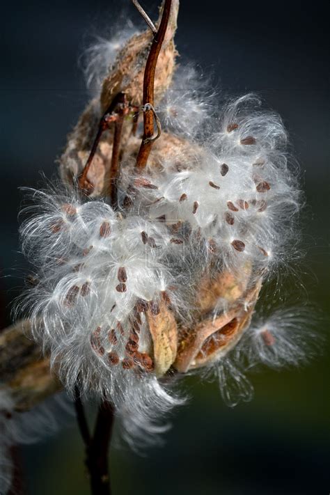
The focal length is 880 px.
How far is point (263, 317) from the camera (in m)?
0.412
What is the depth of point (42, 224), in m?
0.361
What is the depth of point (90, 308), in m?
0.355
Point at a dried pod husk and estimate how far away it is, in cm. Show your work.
Position in the image: (215, 334)
Endpoints: (175, 368), (261, 283)
Size in pixels = √((261 - 175)² + (368 - 283)²) = 121 px
True size ≈ 5.0 cm
Depth = focal length · true size / size in pixels = 880 · 5.0 / 121 = 36.4 cm
